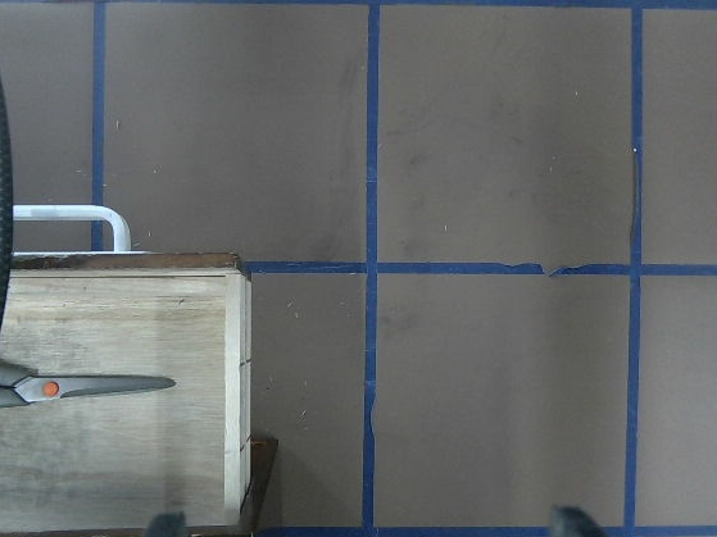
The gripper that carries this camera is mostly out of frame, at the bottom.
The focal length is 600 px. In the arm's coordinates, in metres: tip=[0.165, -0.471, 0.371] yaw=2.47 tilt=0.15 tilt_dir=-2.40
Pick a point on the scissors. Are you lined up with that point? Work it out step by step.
Scissors: pixel (10, 387)
Where the gripper would land: (328, 392)
Error right in the picture: about -0.212 m
Error up in the picture: about 0.021 m
Picture right, in the arm's axes = (cos(yaw), sin(yaw)) = (cos(2.47), sin(2.47)) = (-0.783, 0.622)
Picture up, in the arm's axes = (-sin(yaw), cos(yaw)) = (-0.622, -0.783)
Move = error right * picture right + error up * picture up = -0.212 * (-0.783, 0.622) + 0.021 * (-0.622, -0.783) = (0.153, -0.148) m
Goal = tip + move = (0.165, -0.471) + (0.153, -0.148) = (0.318, -0.619) m
Length of the move = sqrt(0.153^2 + (-0.148)^2) = 0.213 m
Lined up (within 0.02 m)? 0.213 >= 0.02, so no
